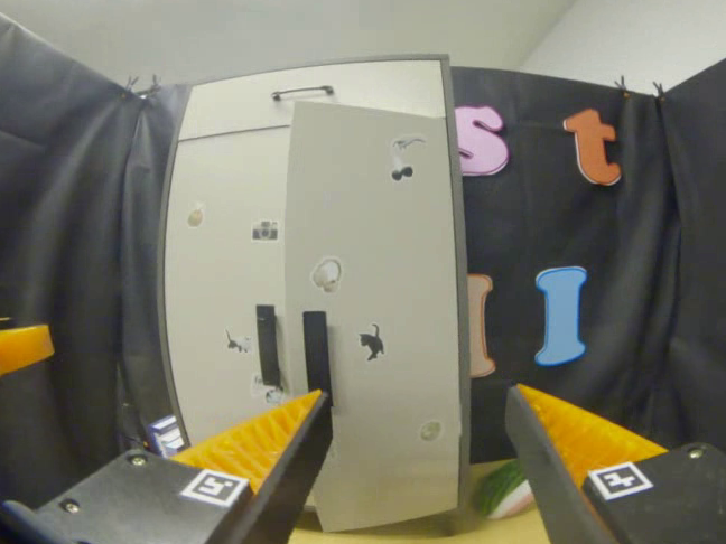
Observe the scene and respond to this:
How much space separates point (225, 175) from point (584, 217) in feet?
3.01

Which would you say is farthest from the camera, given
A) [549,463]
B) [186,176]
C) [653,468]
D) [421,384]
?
[186,176]

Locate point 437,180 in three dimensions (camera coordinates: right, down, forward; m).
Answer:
(0.114, -0.160, 0.530)

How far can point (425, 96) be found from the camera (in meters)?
0.56

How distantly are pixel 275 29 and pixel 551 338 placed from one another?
2.40 m

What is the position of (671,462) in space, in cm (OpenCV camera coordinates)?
(8.2, 6.6, 5.8)

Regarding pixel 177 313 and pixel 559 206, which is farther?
pixel 559 206

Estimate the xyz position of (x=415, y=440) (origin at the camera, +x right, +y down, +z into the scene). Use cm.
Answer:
(7.4, 31.3, 52.0)

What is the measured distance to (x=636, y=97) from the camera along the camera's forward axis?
32.77 inches

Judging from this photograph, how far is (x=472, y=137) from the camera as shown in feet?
2.89

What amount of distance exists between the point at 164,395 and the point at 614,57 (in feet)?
7.34

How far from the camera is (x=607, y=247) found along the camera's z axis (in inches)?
33.97

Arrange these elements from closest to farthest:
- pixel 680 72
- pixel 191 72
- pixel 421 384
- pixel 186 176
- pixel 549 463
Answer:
1. pixel 549 463
2. pixel 421 384
3. pixel 186 176
4. pixel 680 72
5. pixel 191 72

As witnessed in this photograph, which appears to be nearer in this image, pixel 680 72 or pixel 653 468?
pixel 653 468

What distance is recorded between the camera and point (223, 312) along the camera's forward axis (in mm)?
565

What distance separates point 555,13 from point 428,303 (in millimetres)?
2247

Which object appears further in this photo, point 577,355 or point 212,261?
point 577,355

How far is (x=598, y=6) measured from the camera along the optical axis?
3.346ft

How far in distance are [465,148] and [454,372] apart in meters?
0.67

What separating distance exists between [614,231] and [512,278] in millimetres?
373

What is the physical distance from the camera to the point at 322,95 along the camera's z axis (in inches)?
23.00

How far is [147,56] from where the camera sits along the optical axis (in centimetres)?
167.9

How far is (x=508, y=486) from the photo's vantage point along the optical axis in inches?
24.60
